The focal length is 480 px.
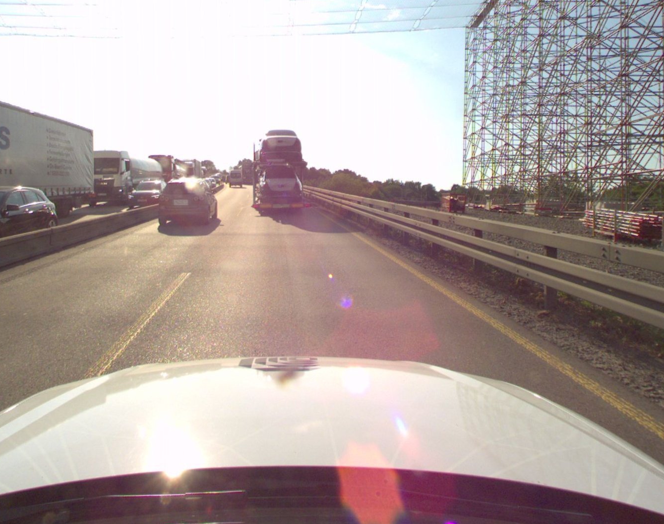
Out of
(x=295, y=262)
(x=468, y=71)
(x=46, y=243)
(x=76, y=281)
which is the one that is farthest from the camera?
(x=468, y=71)

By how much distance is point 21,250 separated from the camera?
8797 mm

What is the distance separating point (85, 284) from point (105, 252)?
10.6 ft

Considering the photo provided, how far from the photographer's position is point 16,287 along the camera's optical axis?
6735 millimetres

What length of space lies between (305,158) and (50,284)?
50.3 feet

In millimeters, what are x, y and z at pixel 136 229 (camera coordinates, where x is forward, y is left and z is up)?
(14853, 6277, 986)

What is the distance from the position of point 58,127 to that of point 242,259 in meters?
13.3

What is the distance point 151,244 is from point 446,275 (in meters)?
6.78

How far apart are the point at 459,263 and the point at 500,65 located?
31275 millimetres

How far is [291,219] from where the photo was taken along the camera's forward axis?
18356 mm

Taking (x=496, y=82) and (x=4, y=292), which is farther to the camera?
(x=496, y=82)

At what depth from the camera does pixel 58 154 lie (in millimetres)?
17601

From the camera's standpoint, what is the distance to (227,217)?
19492 millimetres

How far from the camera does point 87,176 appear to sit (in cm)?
2078

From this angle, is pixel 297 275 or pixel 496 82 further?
pixel 496 82

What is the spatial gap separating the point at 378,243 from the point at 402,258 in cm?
212

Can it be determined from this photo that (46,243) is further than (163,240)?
No

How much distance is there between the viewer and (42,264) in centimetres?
854

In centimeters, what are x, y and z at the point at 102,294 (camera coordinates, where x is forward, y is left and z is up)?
(621, 303, -45)

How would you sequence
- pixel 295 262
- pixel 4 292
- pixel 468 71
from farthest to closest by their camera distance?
pixel 468 71 > pixel 295 262 > pixel 4 292

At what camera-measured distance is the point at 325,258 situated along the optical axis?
9511 millimetres

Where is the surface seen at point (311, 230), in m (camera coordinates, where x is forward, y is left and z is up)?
(14.54, 0.62, 0.93)

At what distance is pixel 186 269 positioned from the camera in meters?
8.12
